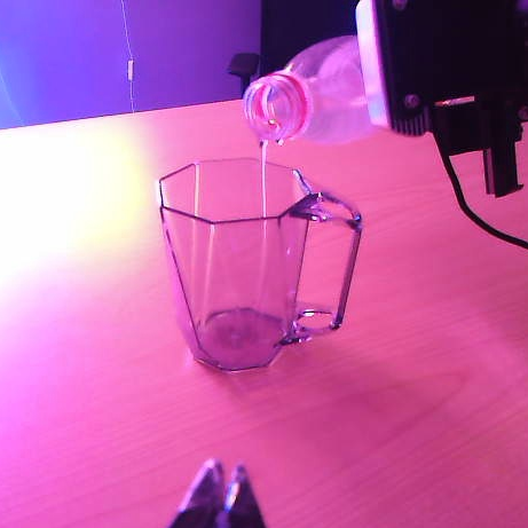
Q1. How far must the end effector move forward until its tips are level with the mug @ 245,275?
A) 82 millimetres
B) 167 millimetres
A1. B)

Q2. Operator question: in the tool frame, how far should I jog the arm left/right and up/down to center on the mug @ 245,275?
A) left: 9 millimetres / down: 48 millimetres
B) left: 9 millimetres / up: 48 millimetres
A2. A)

